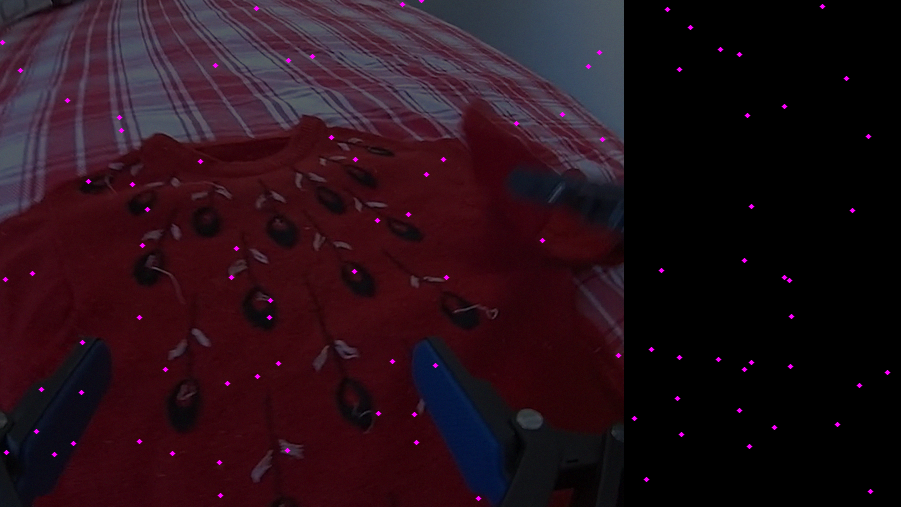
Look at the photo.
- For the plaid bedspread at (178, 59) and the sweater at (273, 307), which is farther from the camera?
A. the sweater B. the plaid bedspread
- B
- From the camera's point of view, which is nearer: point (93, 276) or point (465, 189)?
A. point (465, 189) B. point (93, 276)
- B
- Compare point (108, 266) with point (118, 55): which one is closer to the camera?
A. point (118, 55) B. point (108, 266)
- B
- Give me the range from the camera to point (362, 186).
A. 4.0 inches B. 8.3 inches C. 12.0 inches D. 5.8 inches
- C
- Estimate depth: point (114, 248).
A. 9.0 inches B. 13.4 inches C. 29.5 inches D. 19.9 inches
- A
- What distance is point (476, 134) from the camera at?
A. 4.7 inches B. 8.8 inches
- B
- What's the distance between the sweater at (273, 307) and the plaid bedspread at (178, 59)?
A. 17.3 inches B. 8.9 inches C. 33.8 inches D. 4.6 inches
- A
